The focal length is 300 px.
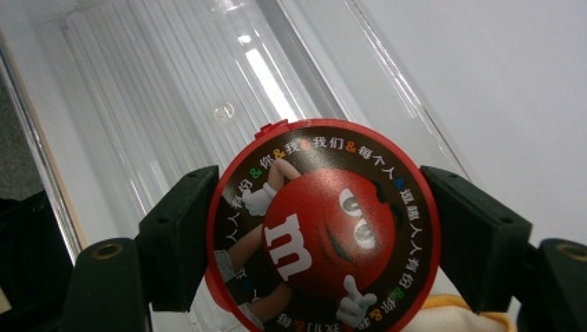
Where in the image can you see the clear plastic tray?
(172,83)

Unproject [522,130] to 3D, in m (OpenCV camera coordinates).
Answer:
(0.163, -0.025, 0.211)

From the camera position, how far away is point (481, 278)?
0.069m

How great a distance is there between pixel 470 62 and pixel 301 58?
0.125 meters

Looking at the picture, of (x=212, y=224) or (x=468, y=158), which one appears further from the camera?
(x=468, y=158)

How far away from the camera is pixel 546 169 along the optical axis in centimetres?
20.6

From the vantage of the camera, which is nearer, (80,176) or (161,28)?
(80,176)

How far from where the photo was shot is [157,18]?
0.221m

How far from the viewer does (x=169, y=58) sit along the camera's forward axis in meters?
0.215

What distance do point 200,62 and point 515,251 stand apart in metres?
0.210

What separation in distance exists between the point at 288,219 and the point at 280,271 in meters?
0.014

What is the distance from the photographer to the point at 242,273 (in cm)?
7.9

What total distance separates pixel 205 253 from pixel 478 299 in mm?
69

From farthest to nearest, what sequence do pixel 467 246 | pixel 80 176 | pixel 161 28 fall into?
pixel 161 28
pixel 80 176
pixel 467 246

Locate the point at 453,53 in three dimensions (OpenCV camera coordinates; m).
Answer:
(0.119, -0.084, 0.222)

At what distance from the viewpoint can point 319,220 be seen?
7.9 centimetres

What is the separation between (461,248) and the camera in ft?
0.246

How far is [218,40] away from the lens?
0.219 m
